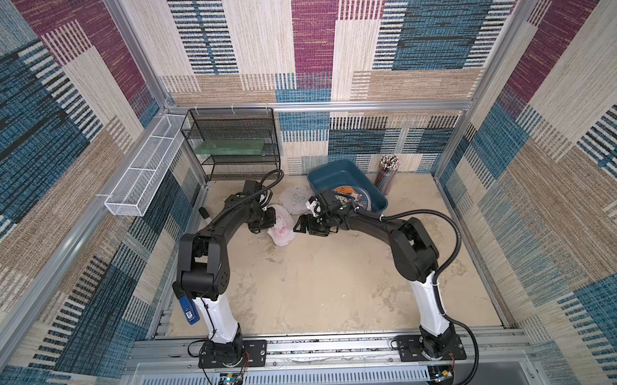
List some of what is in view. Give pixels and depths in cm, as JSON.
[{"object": "cup of colored pencils", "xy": [389, 163], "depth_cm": 102.4}, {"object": "green board on shelf", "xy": [210, 147], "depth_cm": 99.7}, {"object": "black wire shelf rack", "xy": [233, 145], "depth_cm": 99.2}]
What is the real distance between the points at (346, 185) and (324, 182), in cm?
12.9
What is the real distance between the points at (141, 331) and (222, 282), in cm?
54.6
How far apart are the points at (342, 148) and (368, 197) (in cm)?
26.3
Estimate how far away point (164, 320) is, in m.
0.83
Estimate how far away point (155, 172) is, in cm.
72.4
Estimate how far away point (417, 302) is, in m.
0.64
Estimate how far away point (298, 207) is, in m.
1.11
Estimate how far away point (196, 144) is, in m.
1.10
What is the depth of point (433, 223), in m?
1.06
